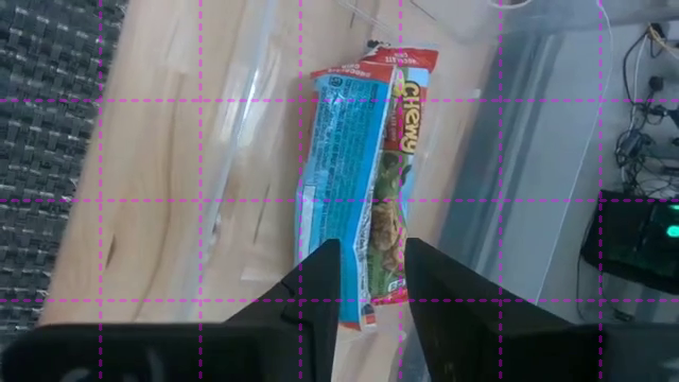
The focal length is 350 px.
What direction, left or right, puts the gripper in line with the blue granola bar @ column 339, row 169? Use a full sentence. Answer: Horizontally, the blue granola bar @ column 339, row 169 is offset from the gripper to the left.
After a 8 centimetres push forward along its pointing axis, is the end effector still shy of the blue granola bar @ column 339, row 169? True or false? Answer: false
